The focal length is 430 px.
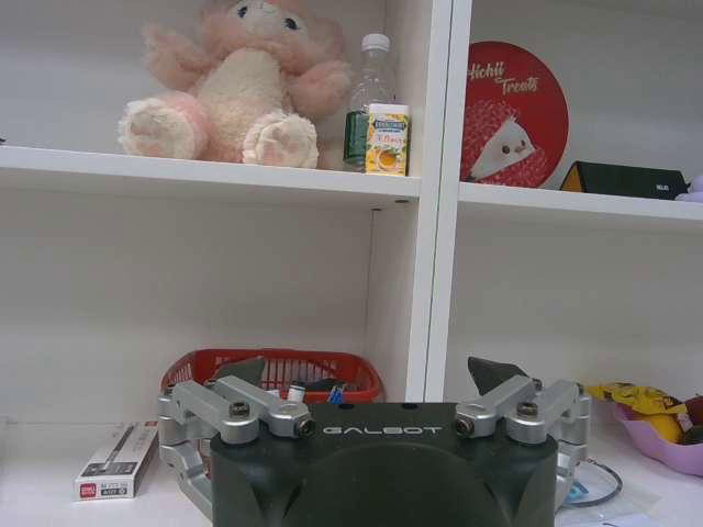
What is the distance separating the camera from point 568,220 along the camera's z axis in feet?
1.78

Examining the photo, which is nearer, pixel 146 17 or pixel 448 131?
pixel 448 131

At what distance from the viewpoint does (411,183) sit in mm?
404

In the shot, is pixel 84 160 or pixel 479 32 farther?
pixel 479 32

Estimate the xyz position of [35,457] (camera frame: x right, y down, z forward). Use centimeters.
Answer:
(-37.5, 23.1, 51.5)

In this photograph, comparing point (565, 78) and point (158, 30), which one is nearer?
point (158, 30)

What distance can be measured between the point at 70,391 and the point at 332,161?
1.602ft

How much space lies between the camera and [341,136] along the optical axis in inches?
22.28

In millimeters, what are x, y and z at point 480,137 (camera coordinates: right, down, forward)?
(181, -174, 577)

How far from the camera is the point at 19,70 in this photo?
0.57m

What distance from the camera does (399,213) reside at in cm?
48.2

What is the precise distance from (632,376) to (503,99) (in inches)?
20.16

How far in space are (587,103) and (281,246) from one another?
0.53 m

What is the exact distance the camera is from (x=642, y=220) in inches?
19.09

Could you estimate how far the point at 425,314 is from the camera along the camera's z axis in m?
0.41

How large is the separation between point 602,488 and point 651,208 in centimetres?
31.8

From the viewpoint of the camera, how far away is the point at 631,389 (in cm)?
62.9

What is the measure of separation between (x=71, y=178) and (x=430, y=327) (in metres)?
0.38

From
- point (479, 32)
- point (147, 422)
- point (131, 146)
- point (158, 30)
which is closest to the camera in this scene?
point (131, 146)

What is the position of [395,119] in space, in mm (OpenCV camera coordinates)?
(51, -152, 442)

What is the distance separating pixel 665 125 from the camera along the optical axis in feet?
2.27

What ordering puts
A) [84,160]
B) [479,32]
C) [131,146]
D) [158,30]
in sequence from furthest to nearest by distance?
1. [479,32]
2. [158,30]
3. [131,146]
4. [84,160]

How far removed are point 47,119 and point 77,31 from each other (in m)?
0.12
